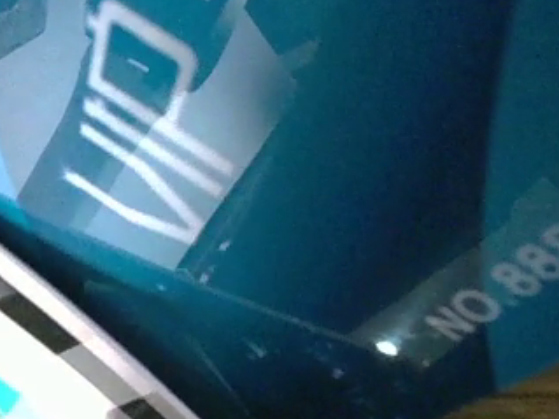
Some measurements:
Prompt: Looking at this photo, what's the depth of the spot at (x=291, y=100)? I need it in millimeters.
Response: The spot at (x=291, y=100) is at a depth of 40 millimeters.

Prompt: what's the real distance the spot at (x=81, y=228) to the spot at (x=141, y=367)
I need it in millimeters.
Response: The actual distance between the spot at (x=81, y=228) and the spot at (x=141, y=367) is close to 16 millimeters.

Prompt: The spot at (x=48, y=269) — depth? I need it in millimeters.
Response: From where the picture was taken, the spot at (x=48, y=269) is about 69 millimeters away.

Prompt: farther from camera: the spot at (x=141, y=367) than the spot at (x=493, y=56)?
Response: yes

Prompt: the depth at the spot at (x=81, y=228)? I need it in millimeters.
Response: The camera sees the spot at (x=81, y=228) at a depth of 60 millimeters.

Prompt: From where this photo was taken, how far away is the spot at (x=438, y=291)? I need it in millimeters.
Response: The depth at the spot at (x=438, y=291) is 45 millimeters.

Prompt: Camera-to-spot at (x=41, y=223) range? I need it in millimeters.
Response: The depth at the spot at (x=41, y=223) is 63 millimeters.

Prompt: If I drew a straight line from the spot at (x=48, y=269) to the spot at (x=493, y=56), how long would it be? I need it in millimeters.
Response: The spot at (x=493, y=56) lies at a distance from the spot at (x=48, y=269) of about 51 millimeters.

